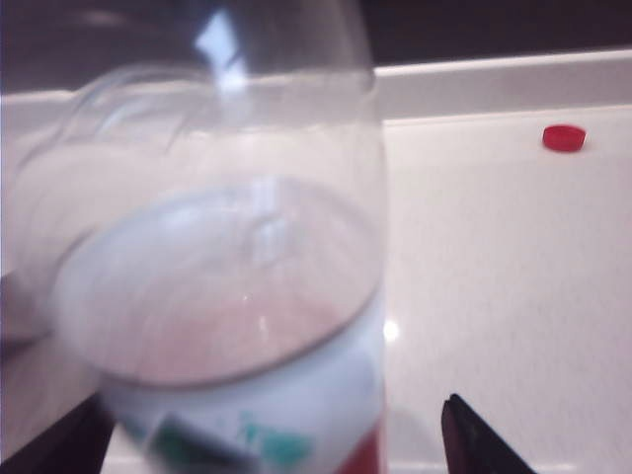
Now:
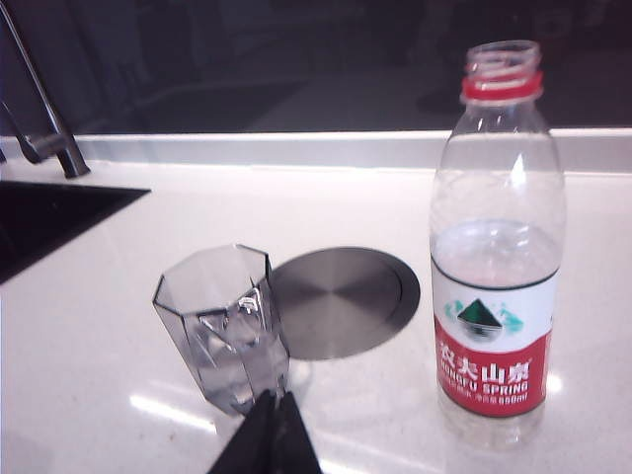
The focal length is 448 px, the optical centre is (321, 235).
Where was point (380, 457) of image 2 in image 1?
out of view
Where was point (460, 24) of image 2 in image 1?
out of view
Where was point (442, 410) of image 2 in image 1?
out of view
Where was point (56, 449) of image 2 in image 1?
out of view
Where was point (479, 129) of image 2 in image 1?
out of view
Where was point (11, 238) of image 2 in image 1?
out of view
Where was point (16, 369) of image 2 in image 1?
out of view
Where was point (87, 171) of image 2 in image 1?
out of view
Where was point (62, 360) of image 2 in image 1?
out of view
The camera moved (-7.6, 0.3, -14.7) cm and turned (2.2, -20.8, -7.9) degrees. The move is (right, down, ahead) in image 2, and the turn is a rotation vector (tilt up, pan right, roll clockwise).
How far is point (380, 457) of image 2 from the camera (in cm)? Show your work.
Same point in image 1: out of view, so can't triangulate
Depth by eye ≈ 28.7 cm
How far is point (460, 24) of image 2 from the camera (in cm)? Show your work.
Same point in image 1: out of view, so can't triangulate
Depth by eye ≈ 57.5 cm
